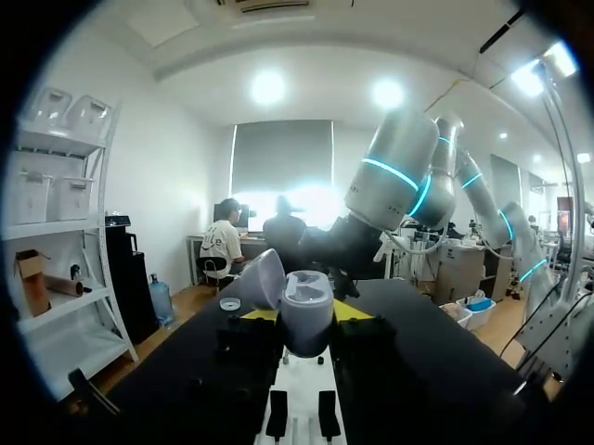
Checking: how far is the point at (279, 236) from the point at (343, 184) in feet? A rough figure will do. Leave out the unit. 5
What's the difference between how far the point at (373, 119) is and how far the point at (372, 294) is from the camera in feet? A rough figure will do. Leave out the unit. 7
Who's farther from the camera here, the point at (343, 184) or the point at (168, 175)? point at (343, 184)
Who's farther from the camera here, the point at (219, 120) or the point at (279, 236)? point at (219, 120)
I need to know: is the point at (461, 246) over 2 ft from the camera? Write 1 for yes and 0 for no. 1
Estimate the true distance between the point at (168, 175) and the point at (461, 246). Give it in feet. A rough figure will do. Leave out the unit. 10
